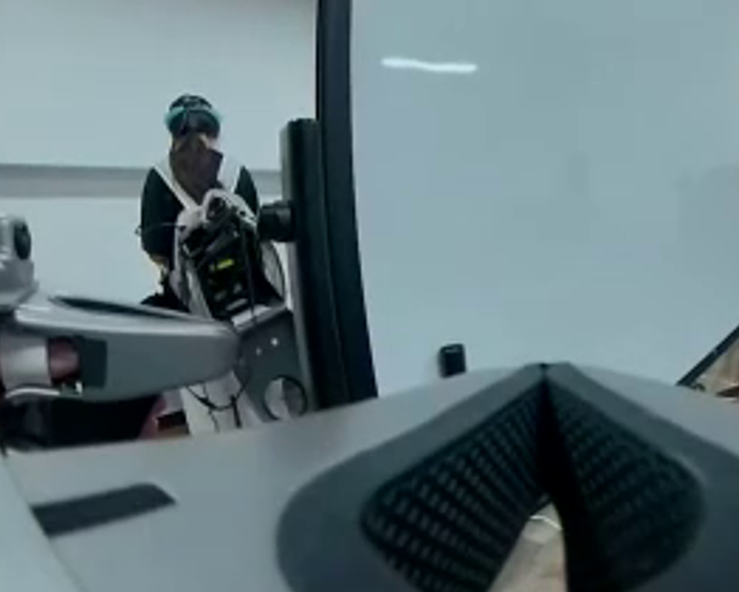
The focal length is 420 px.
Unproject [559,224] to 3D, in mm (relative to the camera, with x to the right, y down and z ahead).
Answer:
(171, -60, 364)

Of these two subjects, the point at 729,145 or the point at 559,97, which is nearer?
the point at 559,97

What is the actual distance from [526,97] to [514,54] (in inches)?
1.60

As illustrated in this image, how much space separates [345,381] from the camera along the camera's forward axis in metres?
0.28

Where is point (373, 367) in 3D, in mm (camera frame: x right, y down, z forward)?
(2, 47, 300)

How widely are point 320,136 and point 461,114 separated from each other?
4.65 inches

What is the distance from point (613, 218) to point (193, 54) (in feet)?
9.74

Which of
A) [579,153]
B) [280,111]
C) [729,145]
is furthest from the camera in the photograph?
[280,111]

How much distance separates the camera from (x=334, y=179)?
0.27 meters

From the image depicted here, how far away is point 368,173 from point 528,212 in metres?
0.15

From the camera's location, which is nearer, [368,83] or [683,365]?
[368,83]

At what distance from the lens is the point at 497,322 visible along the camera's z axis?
0.34 meters

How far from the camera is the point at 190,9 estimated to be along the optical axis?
249.9cm

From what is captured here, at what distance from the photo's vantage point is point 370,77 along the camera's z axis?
0.894 feet

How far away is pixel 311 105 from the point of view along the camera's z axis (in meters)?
3.04

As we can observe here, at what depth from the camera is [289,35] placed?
9.307ft

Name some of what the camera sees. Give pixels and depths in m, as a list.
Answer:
- whiteboard [551,108]: 0.344 m

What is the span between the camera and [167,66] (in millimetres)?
2539
